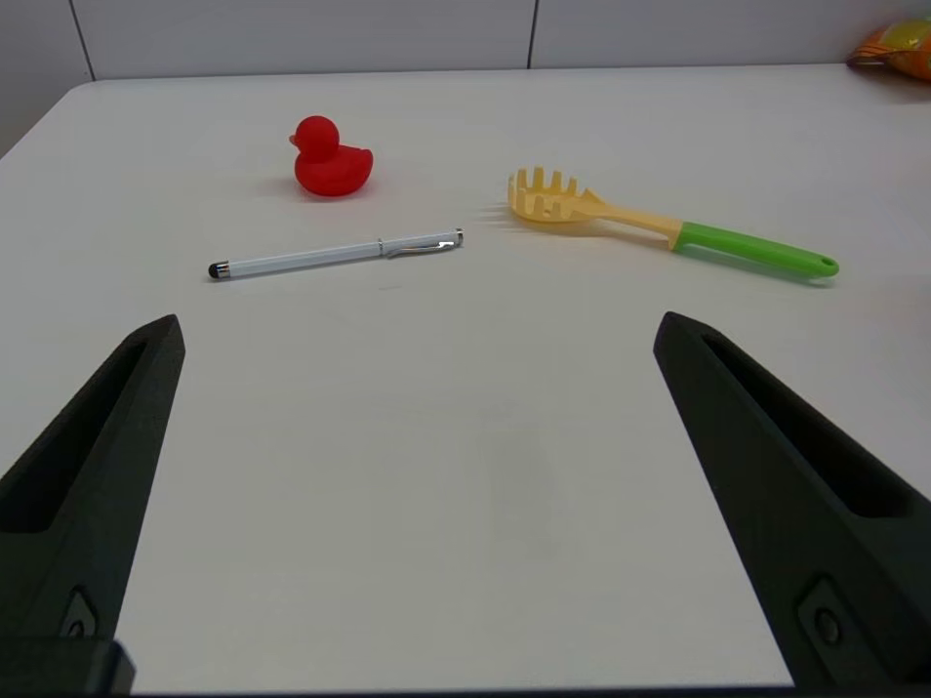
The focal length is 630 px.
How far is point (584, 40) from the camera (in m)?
0.568
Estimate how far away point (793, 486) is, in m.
0.081
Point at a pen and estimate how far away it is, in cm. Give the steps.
Pixel: (335, 256)
Edges: (208, 273), (463, 238)
Size in the image = sqrt((463 - 208)^2 + (273 - 238)^2) = 257 px
True size: about 14.1 cm
Depth = focal length * true size / size in the image = 630 * 14.1 / 257 = 34.6 cm
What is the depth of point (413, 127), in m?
0.487
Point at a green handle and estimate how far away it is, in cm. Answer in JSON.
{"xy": [746, 248], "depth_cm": 32.7}
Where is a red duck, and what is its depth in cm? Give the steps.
Pixel: (329, 158)
Edges: (292, 135), (359, 188)
Size in the image = sqrt((359 - 292)^2 + (188 - 135)^2) = 85 px
True size: about 5.2 cm
Depth = focal length * true size / size in the image = 630 * 5.2 / 85 = 38.5 cm
